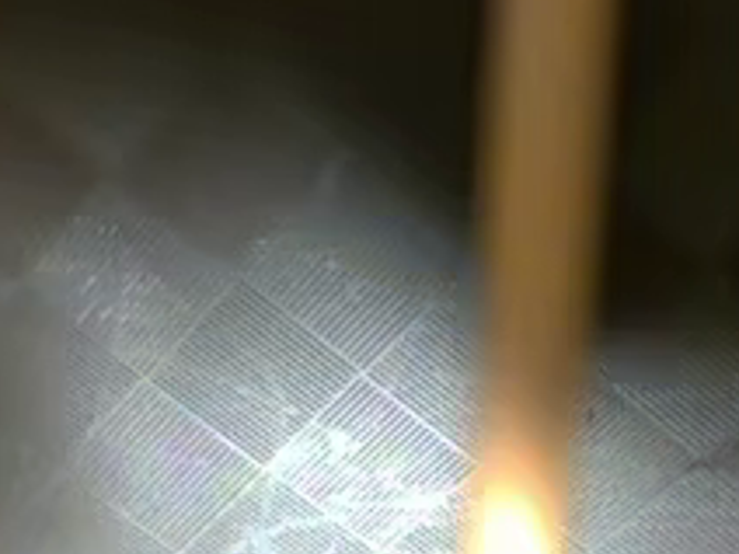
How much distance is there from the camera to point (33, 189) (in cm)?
8.8

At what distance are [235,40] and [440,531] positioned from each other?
45 mm

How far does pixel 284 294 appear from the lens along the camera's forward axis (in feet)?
0.296

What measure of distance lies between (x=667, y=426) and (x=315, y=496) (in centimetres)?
3.0

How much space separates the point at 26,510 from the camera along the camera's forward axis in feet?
0.331

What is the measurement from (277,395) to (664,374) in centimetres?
3.1

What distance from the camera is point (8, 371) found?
0.095 meters

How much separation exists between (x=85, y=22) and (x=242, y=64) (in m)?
0.012

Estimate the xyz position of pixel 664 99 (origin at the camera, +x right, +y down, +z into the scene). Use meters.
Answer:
(0.021, -0.013, 0.082)

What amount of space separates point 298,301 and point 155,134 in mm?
17

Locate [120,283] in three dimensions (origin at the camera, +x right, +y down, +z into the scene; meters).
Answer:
(-0.020, 0.001, 0.091)

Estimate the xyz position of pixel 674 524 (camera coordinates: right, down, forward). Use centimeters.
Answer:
(2.6, 2.1, 9.6)

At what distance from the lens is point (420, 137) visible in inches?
3.31

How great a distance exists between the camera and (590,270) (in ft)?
0.287

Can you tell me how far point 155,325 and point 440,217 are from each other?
25 mm

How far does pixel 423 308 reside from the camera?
0.090 metres

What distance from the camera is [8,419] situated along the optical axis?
0.097 meters

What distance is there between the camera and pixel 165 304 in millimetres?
91
